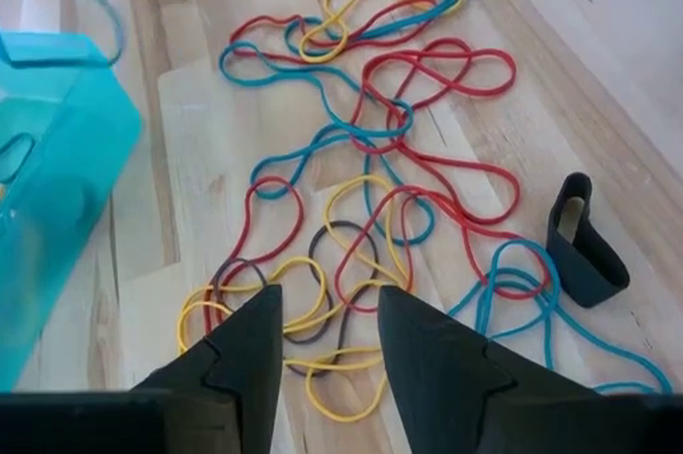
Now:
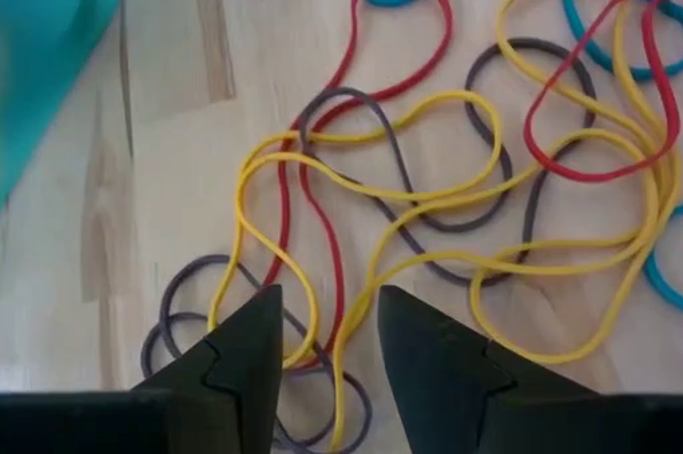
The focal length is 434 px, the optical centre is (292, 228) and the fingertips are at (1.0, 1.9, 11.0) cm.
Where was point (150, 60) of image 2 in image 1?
[129, 235]
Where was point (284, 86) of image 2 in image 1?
[207, 253]
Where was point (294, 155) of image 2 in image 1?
[212, 303]
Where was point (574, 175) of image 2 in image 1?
[363, 309]
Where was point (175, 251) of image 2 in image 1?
[144, 364]
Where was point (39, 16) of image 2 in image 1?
[62, 213]
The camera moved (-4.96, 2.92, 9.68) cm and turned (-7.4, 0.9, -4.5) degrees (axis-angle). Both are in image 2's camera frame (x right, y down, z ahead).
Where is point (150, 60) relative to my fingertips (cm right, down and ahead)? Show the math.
Match in image 1: (129, 235)
Lens distortion: small
With the camera's turn undone = (129, 235) rotated by (7.4, -0.9, 4.5) degrees = (122, 165)
Shift in y = 165 − 60 = 105 px
Pixels from centre = 165 − 228 = -63 px
Depth = (focal length × move down − pixels from centre × move ahead) / shift = (434 × 2.92 − (-63) × 9.68) / 105 = (1267.28 − (-609.84)) / 105 = 1877.12 / 105 = 17.9 cm
Right of the camera = (x − centre x) × depth / focal length = (150 − 292) × 17.9 / 434 = -5.9 cm
Down from the camera = (y − centre y) × depth / focal length = (60 − 228) × 17.9 / 434 = -6.9 cm
Offset = (right, down, depth) − fingertips = (-5.9, -6.9, 17.9) − (1.0, 1.9, 11.0) = (-6.9, -8.8, 6.9) cm
Between the fingers? no
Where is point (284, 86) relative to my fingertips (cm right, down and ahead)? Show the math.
Match in image 1: (207, 253)
Lens distortion: small
With the camera's turn undone = (207, 253) rotated by (7.4, -0.9, 4.5) degrees = (200, 190)
Shift in y = 190 − 86 = 104 px
Pixels from centre = 190 − 228 = -38 px
Depth = (focal length × move down − pixels from centre × move ahead) / shift = (434 × 2.92 − (-38) × 9.68) / 104 = (1267.28 − (-367.84)) / 104 = 1635.12 / 104 = 15.7 cm
Right of the camera = (x − centre x) × depth / focal length = (284 − 292) × 15.7 / 434 = -0.3 cm
Down from the camera = (y − centre y) × depth / focal length = (86 − 228) × 15.7 / 434 = -5.1 cm
Offset = (right, down, depth) − fingertips = (-0.3, -5.1, 15.7) − (1.0, 1.9, 11.0) = (-1.3, -7.0, 4.7) cm
Between the fingers? no
